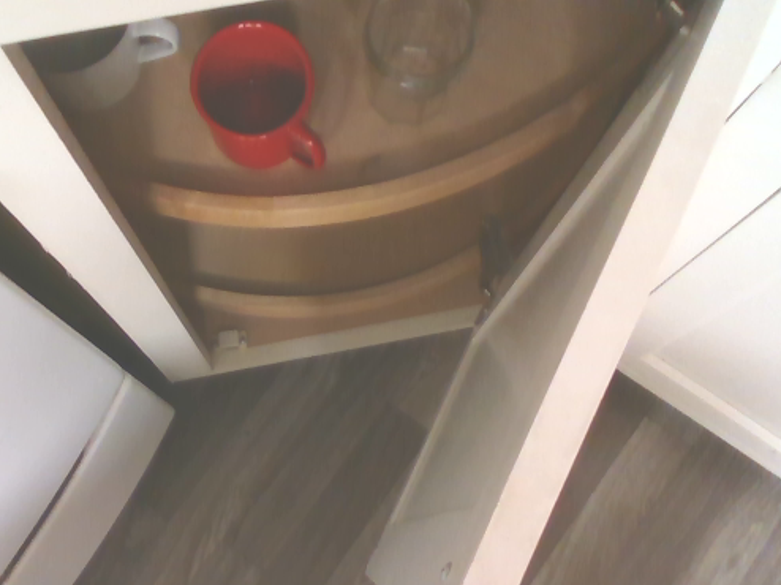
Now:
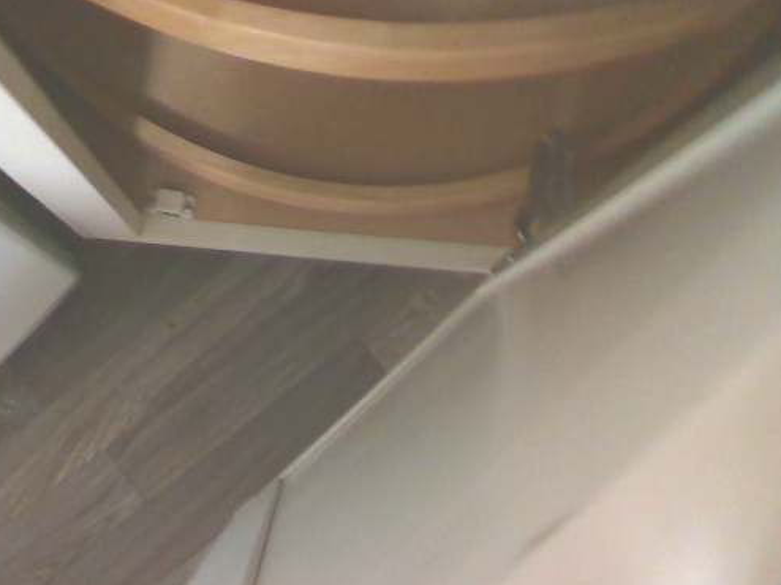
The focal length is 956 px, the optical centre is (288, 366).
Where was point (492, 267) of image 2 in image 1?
[475, 321]
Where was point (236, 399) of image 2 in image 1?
[311, 473]
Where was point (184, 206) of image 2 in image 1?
[239, 339]
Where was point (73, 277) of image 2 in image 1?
[173, 413]
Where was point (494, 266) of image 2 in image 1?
[476, 319]
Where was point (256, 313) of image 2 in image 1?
[308, 405]
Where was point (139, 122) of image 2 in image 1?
[199, 289]
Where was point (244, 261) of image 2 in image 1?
[288, 370]
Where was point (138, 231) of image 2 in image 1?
[211, 366]
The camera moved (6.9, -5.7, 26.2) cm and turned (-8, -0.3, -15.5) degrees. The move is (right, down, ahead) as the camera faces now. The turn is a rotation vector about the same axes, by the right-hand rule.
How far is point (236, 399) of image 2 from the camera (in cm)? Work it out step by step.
Same point in image 1: (311, 473)
Lens distortion: small
With the camera's turn undone = (311, 473) rotated by (8, 0.3, 15.5) degrees = (304, 344)
Parallax in x = 304 - 236 = 68 px
Pixels from centre = 304 - 288 = 16 px
Depth = (focal length × move right - pixels from centre × move ahead) / parallax = (956 × 6.9 - 16 × 26.2) / 68 = (6596.4 - 419.2) / 68 = 6177.2 / 68 = 90.8 cm
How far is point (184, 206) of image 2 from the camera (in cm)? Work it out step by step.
Same point in image 1: (239, 339)
Lens distortion: small
With the camera's turn undone = (239, 339) rotated by (8, 0.3, 15.5) degrees = (271, 194)
Parallax in x = 271 - 184 = 87 px
Pixels from centre = 271 - 288 = -17 px
Depth = (focal length × move right - pixels from centre × move ahead) / parallax = (956 × 6.9 - (-17) × 26.2) / 87 = (6596.4 - (-445.4)) / 87 = 7041.8 / 87 = 80.9 cm
